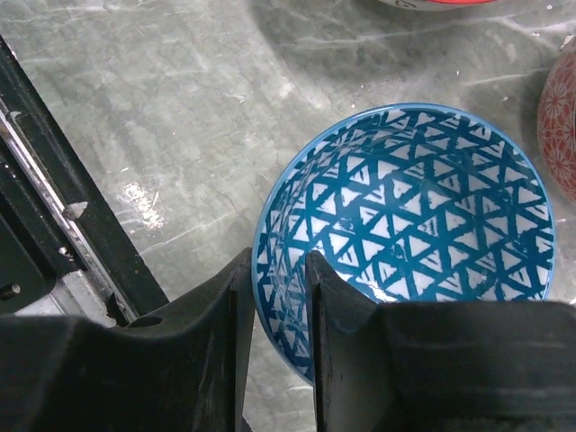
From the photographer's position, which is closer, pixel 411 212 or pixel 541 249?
pixel 541 249

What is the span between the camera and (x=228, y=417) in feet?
0.270

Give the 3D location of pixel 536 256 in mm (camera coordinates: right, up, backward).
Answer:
(95, -17, -137)

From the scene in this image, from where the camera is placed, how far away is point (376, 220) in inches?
6.83

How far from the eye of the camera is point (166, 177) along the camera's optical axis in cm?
17.3

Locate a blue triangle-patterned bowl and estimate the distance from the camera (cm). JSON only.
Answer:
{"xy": [423, 207], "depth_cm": 17.0}

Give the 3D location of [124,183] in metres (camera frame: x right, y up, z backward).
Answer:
(-0.083, 0.015, -0.172)

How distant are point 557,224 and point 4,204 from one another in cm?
28.4

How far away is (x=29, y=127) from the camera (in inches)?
6.67

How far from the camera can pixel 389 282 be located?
0.177 metres

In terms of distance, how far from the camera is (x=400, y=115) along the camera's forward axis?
4.84 inches

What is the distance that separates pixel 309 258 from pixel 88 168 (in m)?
0.117

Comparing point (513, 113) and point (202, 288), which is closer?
point (202, 288)

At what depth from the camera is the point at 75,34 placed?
0.527 ft

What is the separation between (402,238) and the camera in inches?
6.89

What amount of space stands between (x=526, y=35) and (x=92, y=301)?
0.260 metres

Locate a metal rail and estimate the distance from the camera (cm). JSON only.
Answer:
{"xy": [73, 233], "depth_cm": 17.7}

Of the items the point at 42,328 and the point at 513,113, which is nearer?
the point at 42,328

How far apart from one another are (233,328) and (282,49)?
0.448 feet
